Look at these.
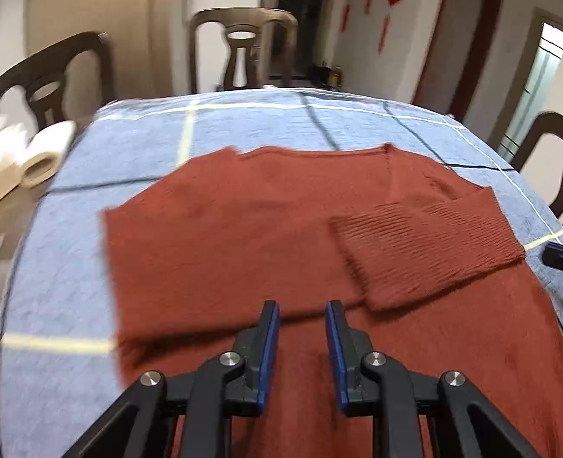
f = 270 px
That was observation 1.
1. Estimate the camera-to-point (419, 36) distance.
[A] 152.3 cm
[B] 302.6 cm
A
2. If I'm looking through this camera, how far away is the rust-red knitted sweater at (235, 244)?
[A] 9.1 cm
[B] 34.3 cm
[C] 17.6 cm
C
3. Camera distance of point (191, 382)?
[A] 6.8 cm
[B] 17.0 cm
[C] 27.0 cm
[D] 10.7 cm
A
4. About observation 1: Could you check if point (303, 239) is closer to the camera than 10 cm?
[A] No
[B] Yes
A
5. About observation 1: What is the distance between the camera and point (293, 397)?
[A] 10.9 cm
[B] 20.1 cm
A
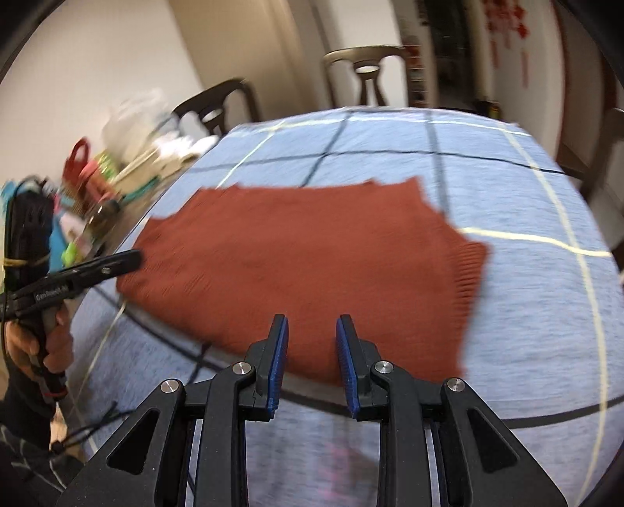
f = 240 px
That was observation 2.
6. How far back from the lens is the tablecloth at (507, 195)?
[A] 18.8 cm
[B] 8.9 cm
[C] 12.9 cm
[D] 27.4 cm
A
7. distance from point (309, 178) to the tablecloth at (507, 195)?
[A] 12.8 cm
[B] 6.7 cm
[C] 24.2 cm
C
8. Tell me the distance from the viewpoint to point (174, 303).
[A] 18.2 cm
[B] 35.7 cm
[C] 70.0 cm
A
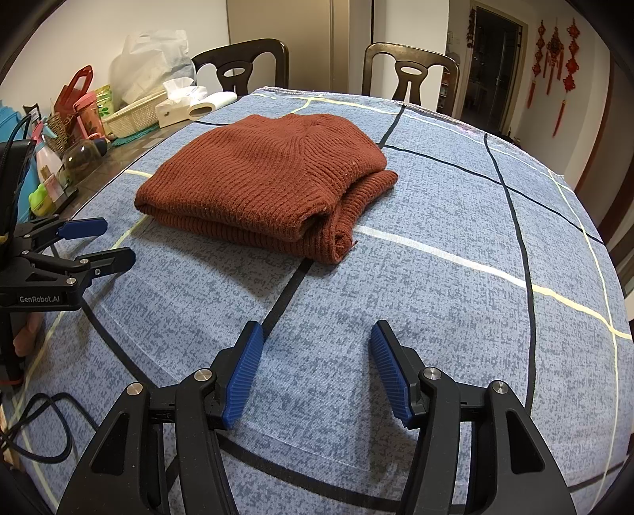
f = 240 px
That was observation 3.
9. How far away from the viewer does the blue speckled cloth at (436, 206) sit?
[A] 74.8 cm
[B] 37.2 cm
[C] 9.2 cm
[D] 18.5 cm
D
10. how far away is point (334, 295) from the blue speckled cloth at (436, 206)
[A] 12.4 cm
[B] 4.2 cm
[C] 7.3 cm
A
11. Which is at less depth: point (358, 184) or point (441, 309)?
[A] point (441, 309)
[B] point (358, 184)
A
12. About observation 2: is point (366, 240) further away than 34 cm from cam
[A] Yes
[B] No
B
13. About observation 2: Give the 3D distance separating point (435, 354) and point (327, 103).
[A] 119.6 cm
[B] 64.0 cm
A
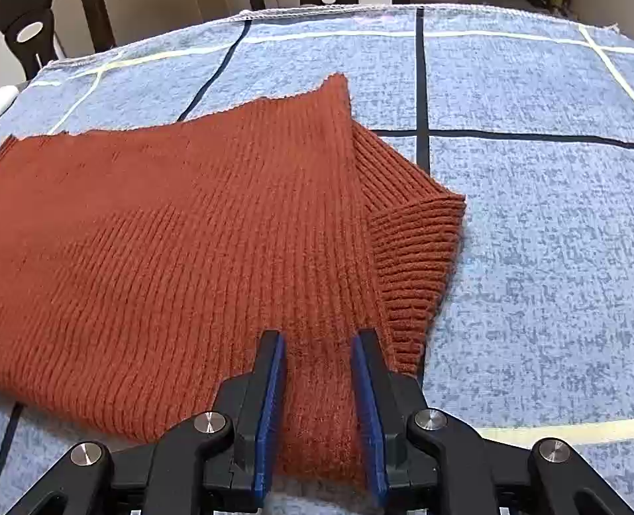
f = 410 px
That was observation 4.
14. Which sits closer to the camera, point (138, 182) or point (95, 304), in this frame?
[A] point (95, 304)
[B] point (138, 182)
A
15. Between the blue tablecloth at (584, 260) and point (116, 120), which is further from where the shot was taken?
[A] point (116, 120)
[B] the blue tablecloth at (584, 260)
A
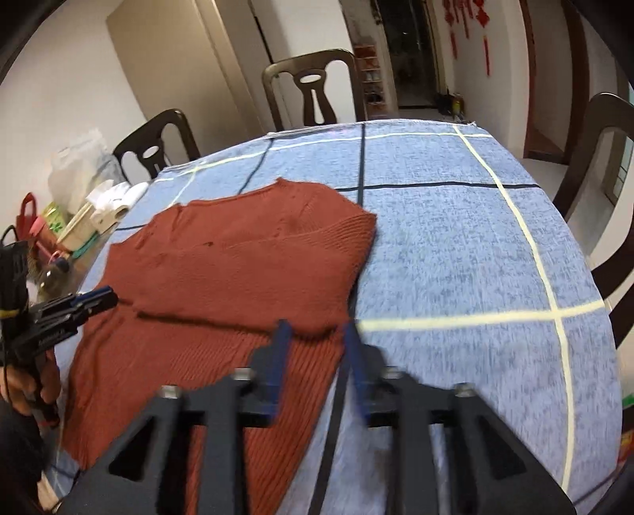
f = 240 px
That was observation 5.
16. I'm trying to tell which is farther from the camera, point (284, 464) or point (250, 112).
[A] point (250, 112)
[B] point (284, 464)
A
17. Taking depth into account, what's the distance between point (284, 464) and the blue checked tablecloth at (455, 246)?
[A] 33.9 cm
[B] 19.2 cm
B
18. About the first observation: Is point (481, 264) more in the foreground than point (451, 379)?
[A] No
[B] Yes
A
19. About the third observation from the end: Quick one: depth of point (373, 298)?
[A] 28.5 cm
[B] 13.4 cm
B
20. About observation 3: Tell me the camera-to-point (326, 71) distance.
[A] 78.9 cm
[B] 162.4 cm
A
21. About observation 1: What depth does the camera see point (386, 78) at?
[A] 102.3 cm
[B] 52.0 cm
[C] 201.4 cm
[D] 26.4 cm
C
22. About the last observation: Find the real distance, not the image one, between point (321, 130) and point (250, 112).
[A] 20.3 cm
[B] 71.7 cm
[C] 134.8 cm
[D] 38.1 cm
B
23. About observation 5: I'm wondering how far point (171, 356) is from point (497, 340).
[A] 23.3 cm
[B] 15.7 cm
A
